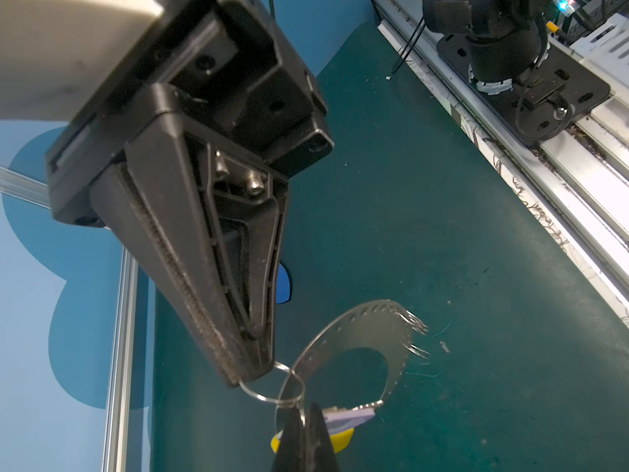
Query: Guess how far the metal rail at pixel (600, 225) is from the lens.
A. 50.3 centimetres
B. 25.3 centimetres
C. 12.7 centimetres
D. 6.4 centimetres
Result: B
Query: Guess how far the spot at pixel (484, 334) is from the lens.
A. 4.6 centimetres
B. 8.4 centimetres
C. 15.1 centimetres
D. 27.2 centimetres
Result: D
Query: Guess how far the spot at pixel (376, 272) is from the lens.
A. 35.7 centimetres
B. 63.7 centimetres
C. 20.0 centimetres
Result: A
Query: Guess how far the spot at pixel (94, 447) is from the lens.
A. 89.3 centimetres
B. 46.1 centimetres
C. 23.8 centimetres
D. 12.3 centimetres
Result: B
Query: Guess how far the spot at pixel (607, 166) is from the lens.
A. 11.5 centimetres
B. 26.6 centimetres
C. 40.3 centimetres
D. 17.5 centimetres
Result: B
Query: Guess how far the spot at pixel (401, 154) is from the lens.
A. 18.5 centimetres
B. 39.3 centimetres
C. 8.7 centimetres
D. 83.6 centimetres
Result: B
Query: the camera and the spot at pixel (176, 23) less than 3 centimetres apart?
A. Yes
B. No
Result: B
Query: How far does the spot at pixel (293, 169) lie from the point of view of this shot?
A. 2.6 centimetres
B. 1.2 centimetres
C. 5.7 centimetres
D. 12.3 centimetres
Result: D
